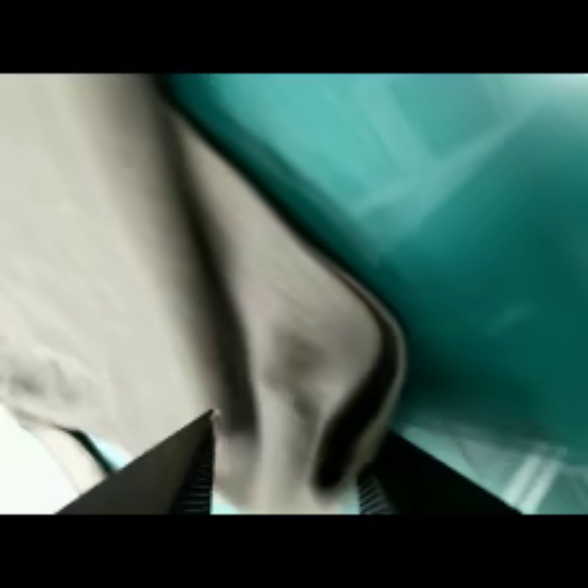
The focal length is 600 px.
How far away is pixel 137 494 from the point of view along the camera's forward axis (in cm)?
13.6
